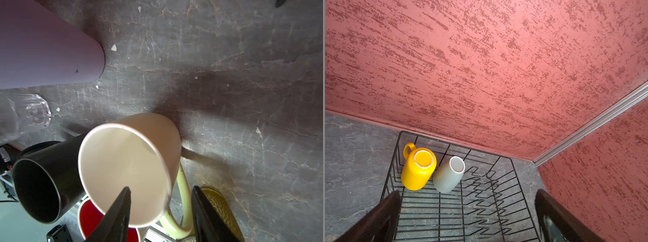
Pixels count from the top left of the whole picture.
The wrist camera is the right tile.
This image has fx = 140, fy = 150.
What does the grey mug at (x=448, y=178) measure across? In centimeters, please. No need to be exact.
7cm, roughly.
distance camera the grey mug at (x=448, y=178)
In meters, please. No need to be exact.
The depth is 0.39m.
